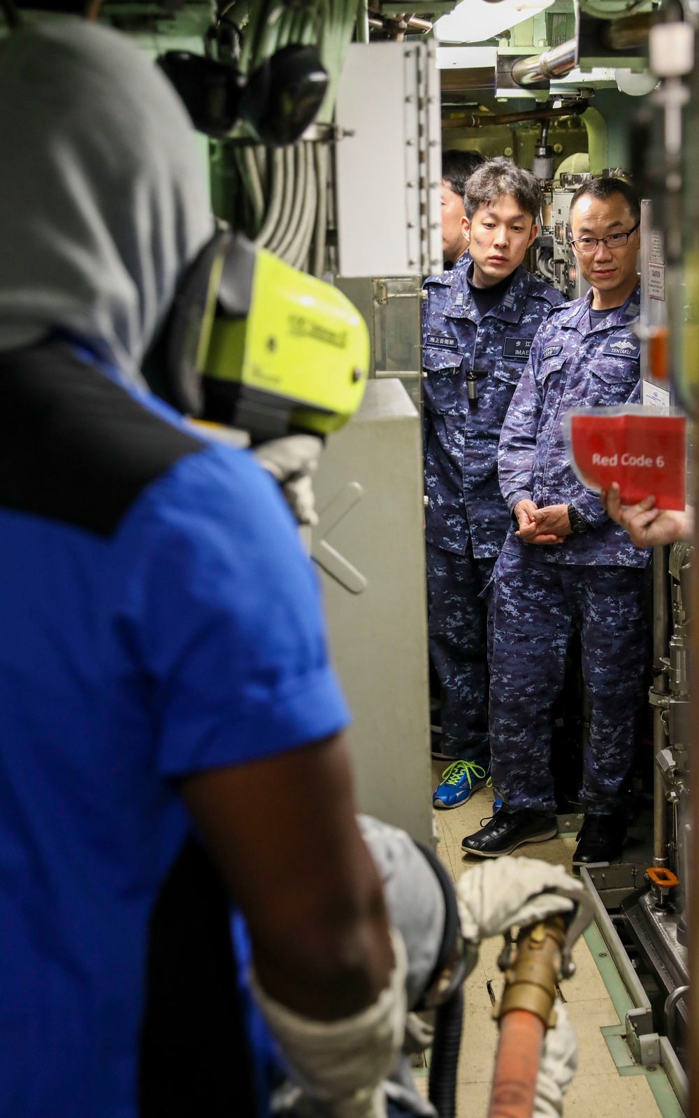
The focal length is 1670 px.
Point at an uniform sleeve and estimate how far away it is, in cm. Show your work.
Position in the image: (231, 620)
Endpoints: (208, 453), (249, 759)
Size in pixels = sqrt((249 - 208)^2 + (759 - 453)^2) = 309 px
True size ≈ 30.6 cm
Distance from the camera = focal length * true size / size in pixels = 1670 * 30.6 / 309 = 165.4 cm
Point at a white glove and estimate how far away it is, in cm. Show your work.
Position in the image: (510, 896)
Endpoints: (458, 909), (574, 877)
Size in pixels = sqrt((574 - 458)^2 + (909 - 877)^2) = 120 px
True size ≈ 15.0 cm
Distance from the camera = focal length * true size / size in pixels = 1670 * 15.0 / 120 = 208.8 cm
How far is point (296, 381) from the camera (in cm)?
213.6
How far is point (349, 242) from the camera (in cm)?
249.3
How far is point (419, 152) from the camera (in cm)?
248.3
